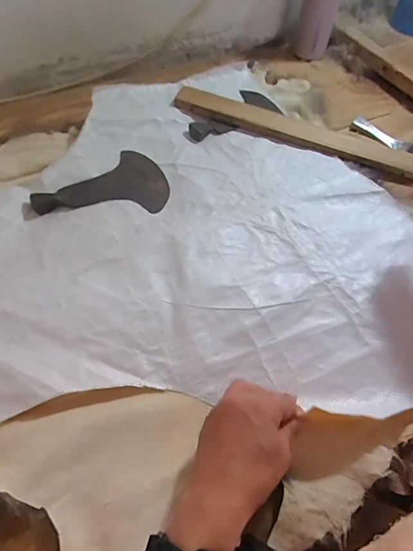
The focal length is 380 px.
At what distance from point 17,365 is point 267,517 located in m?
0.25

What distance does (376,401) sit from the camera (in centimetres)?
36.3

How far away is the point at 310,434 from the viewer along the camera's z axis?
1.082 ft

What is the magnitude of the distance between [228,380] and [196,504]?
0.13 metres

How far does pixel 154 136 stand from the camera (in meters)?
0.57

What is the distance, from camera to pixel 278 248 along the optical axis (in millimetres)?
454

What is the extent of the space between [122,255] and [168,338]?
4.43 inches

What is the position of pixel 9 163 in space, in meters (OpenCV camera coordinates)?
(-0.256, -0.145, 0.498)

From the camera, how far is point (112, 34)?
617 mm

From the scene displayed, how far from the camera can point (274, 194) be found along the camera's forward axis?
0.51 meters

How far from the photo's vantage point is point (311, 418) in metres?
0.33

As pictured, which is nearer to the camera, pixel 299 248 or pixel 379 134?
pixel 299 248

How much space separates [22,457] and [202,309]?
0.668 ft

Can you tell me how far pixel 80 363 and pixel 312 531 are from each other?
24.1cm

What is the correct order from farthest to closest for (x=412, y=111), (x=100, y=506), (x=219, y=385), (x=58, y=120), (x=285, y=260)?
(x=412, y=111), (x=58, y=120), (x=285, y=260), (x=219, y=385), (x=100, y=506)

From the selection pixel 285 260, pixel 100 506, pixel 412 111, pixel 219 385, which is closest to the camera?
pixel 100 506

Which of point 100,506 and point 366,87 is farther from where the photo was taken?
point 366,87

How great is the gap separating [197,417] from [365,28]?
2.547 ft

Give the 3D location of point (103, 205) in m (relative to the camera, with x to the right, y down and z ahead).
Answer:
(-0.131, -0.089, 0.488)

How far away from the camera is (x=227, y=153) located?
554 mm

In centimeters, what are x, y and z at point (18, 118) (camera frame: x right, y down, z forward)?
(-28.4, -23.7, 57.9)

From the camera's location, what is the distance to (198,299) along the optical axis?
403 millimetres

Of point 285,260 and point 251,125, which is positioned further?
point 251,125
